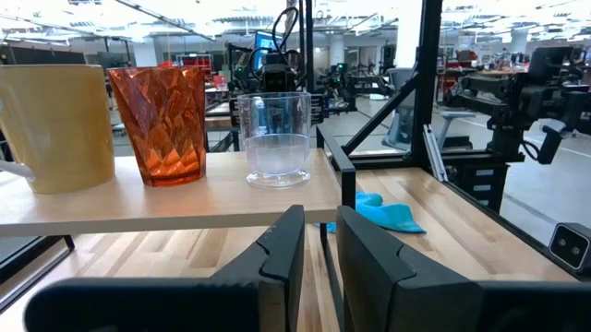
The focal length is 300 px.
> At what distance from the camera does the surface at [93, 53] appear? Answer in a sentence.
The camera sees the surface at [93, 53] at a depth of 165.4 inches.
> What's the depth of the surface at [34, 283] in this frame? Answer in a sentence.
Relative to the camera, the surface at [34, 283] sits at a depth of 15.0 inches.
> Can you tell if the surface at [468, 155] is more than 50 inches away from the camera?
No.
> So how far away from us is the surface at [148, 165] in this picture? Answer in a sentence.
The surface at [148, 165] has a depth from the camera of 11.4 inches.
> What depth would a depth sensor at the camera report for the surface at [37, 165]? Answer in a sentence.
Along the camera's viewing axis, the surface at [37, 165] is 10.9 inches out.
> Let me know the depth of the surface at [463, 219]. Answer in a sentence.
In camera coordinates, the surface at [463, 219] has a depth of 20.2 inches.
